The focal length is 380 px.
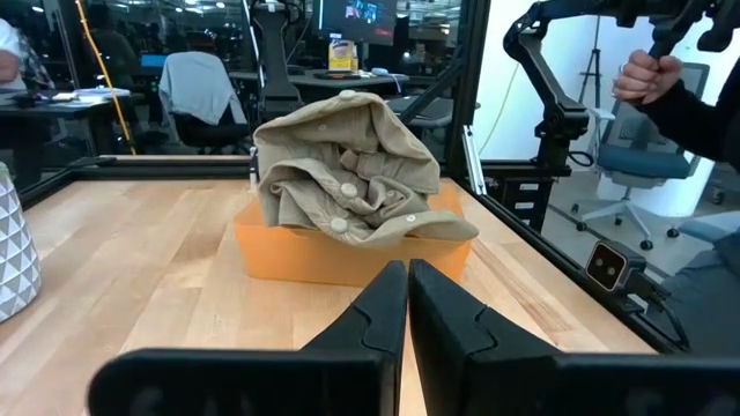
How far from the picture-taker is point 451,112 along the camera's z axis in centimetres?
78.7

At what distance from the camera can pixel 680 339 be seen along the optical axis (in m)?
0.352

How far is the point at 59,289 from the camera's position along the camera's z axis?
378 mm

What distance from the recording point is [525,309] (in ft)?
1.275

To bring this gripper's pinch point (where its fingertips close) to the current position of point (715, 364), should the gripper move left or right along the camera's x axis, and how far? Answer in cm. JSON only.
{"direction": "right", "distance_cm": 2.2}

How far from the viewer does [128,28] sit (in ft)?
9.532

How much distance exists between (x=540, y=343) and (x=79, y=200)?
72.0 centimetres

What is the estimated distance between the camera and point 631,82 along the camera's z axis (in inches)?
21.69

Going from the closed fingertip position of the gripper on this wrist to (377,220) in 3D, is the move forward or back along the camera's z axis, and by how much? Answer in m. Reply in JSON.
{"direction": "forward", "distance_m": 0.269}

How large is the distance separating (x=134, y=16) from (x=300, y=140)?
3385 mm

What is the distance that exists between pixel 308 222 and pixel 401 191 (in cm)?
10.2

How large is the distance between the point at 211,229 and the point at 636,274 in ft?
1.710

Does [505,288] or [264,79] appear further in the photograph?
[264,79]

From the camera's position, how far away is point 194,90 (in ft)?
8.063

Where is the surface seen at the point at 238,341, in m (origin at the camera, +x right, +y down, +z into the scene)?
(-0.117, 0.113, 0.325)

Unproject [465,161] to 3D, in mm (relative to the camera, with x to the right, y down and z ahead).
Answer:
(199, -108, 806)

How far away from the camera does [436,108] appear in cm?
81.5

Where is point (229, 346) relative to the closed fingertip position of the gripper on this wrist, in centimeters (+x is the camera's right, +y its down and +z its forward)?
(-13.4, 9.7, 21.1)

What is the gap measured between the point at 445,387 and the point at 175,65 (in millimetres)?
2885

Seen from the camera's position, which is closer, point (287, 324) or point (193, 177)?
point (287, 324)

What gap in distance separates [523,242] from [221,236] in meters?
0.423

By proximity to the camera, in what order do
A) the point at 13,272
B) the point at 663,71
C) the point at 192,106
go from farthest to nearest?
the point at 192,106
the point at 663,71
the point at 13,272

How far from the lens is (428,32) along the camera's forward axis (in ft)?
9.300

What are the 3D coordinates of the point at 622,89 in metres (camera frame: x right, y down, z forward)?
(0.378, -0.185, 0.561)

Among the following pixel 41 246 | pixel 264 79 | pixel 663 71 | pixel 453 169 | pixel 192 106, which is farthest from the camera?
pixel 192 106

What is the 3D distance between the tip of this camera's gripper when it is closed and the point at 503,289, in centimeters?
34.4

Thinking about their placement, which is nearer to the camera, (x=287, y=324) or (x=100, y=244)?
(x=287, y=324)
